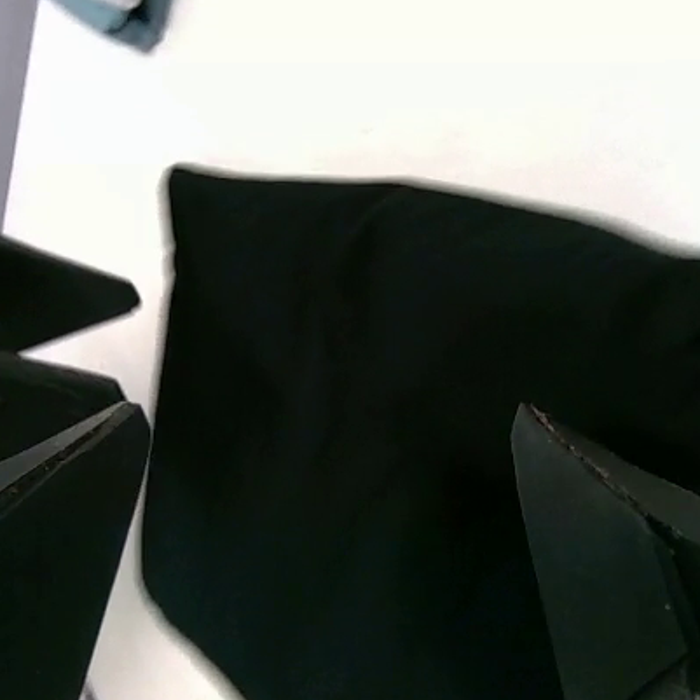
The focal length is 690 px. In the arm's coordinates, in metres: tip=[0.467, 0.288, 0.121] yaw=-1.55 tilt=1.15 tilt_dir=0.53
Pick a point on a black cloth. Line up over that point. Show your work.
Black cloth: pixel (363, 330)
Where the gripper would land: (548, 404)
Offset right in the picture ≈ -0.079 m
Offset up in the picture ≈ 0.026 m
Picture right, in the arm's axes = (cos(yaw), sin(yaw)) = (cos(-1.55), sin(-1.55)) = (0.021, -1.000)
Picture up, in the arm's axes = (-sin(yaw), cos(yaw)) = (1.000, 0.021)
Move = offset right × picture right + offset up × picture up = -0.079 × (0.021, -1.000) + 0.026 × (1.000, 0.021) = (0.024, 0.080) m
Target = tip + move = (0.467, 0.288) + (0.024, 0.080) = (0.491, 0.368) m
Length of the move = √(0.024² + 0.080²) = 0.084 m
Lined up to begin with (within 0.02 m)? 0.084 ≥ 0.02, so no
